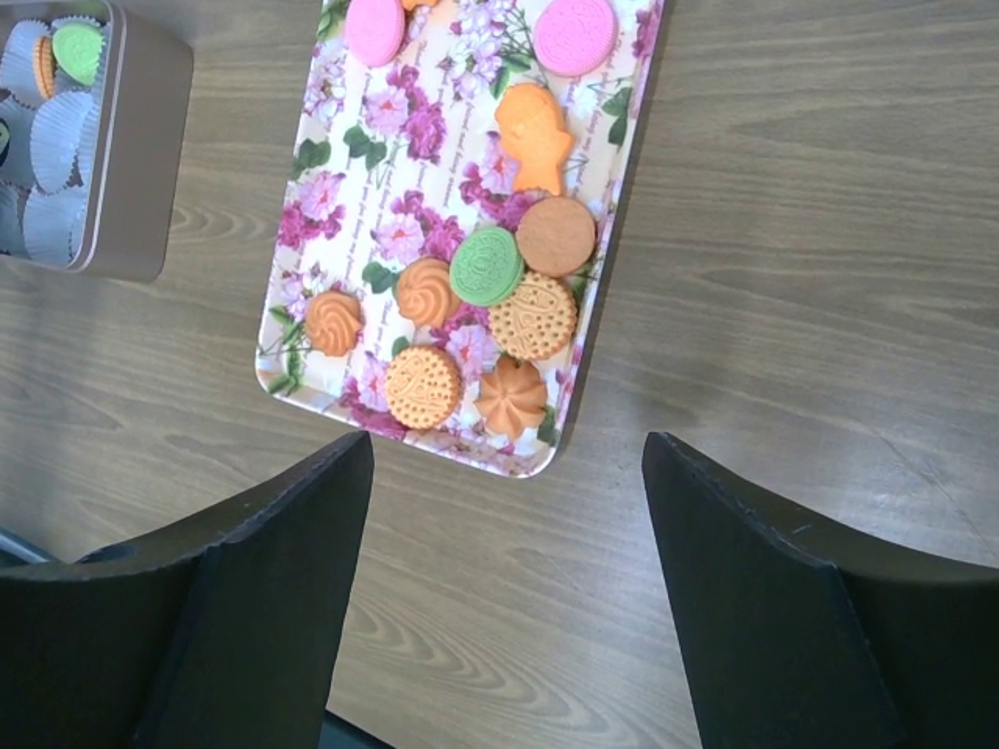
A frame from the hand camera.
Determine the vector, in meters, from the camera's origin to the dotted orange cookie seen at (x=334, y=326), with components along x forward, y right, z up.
(0.371, -0.105, 0.032)

